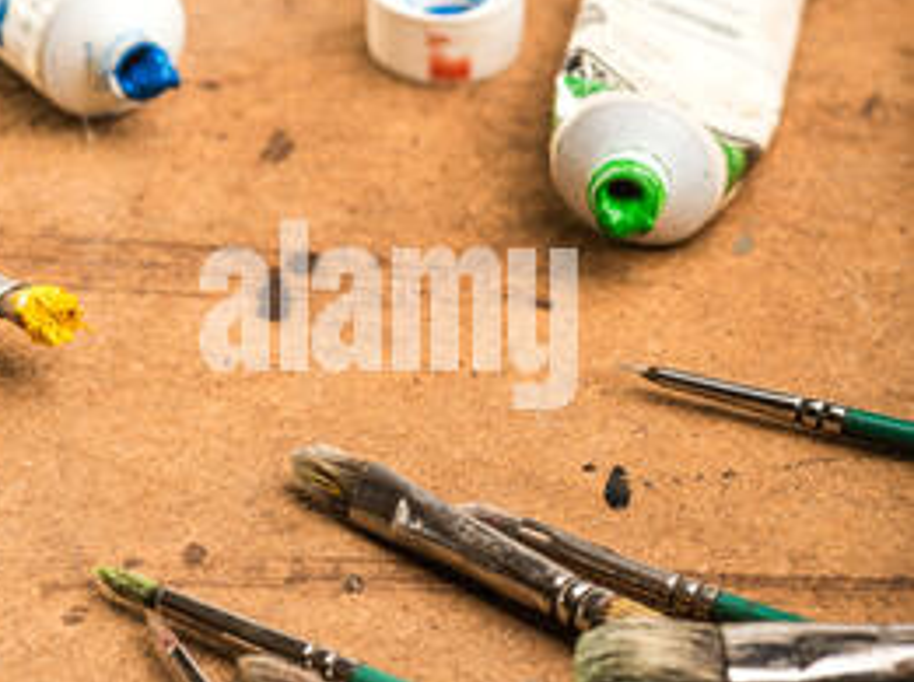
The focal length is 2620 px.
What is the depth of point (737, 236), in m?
0.543
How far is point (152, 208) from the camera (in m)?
0.550
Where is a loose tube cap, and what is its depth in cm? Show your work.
Position in the image: (446, 8)
Endpoints: (369, 15), (523, 1)
Span in the image = √((523 - 369)² + (15 - 1)²) = 155 px
Actual span ≈ 3.4 cm
Distance from the camera = focal length × actual span / span in the image = 2620 × 3.4 / 155 = 57.5 cm
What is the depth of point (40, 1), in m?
0.548
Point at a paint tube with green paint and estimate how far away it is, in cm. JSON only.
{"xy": [688, 50], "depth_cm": 55.1}
